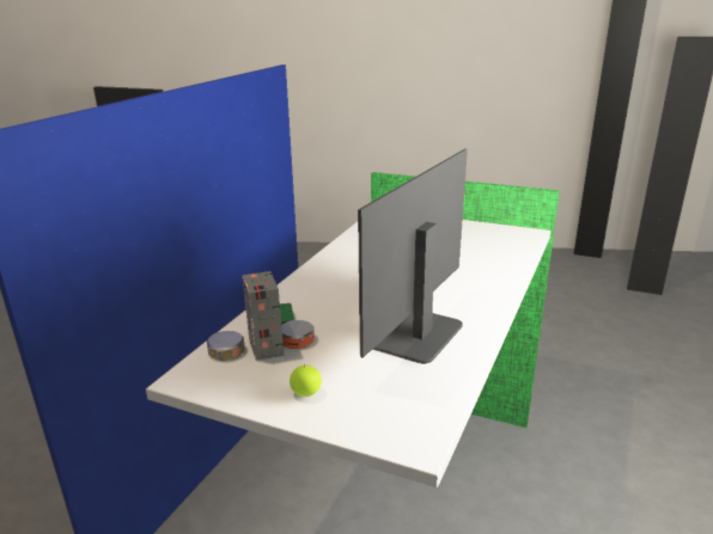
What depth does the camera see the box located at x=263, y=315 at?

1.34 meters

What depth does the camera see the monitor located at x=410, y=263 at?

1.35 meters

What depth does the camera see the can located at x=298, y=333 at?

1.41 meters

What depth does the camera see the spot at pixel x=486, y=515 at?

2.01 meters

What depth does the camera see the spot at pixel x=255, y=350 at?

1.36 meters

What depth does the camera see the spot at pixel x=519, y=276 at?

1.76 meters

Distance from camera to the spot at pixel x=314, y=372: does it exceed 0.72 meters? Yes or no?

Yes

